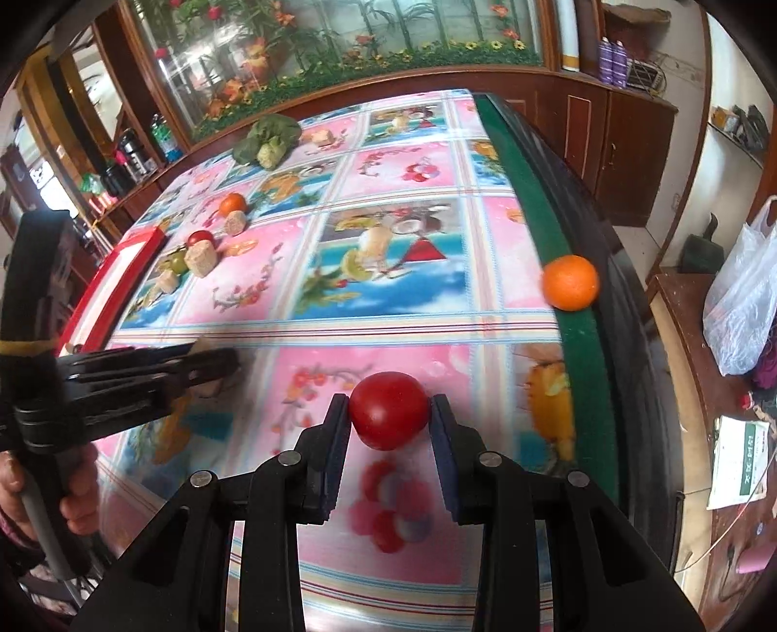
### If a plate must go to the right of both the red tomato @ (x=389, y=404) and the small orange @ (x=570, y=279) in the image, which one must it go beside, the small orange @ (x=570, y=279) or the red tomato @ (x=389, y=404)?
The small orange.

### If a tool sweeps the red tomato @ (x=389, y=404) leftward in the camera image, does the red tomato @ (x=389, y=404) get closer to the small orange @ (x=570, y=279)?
No.

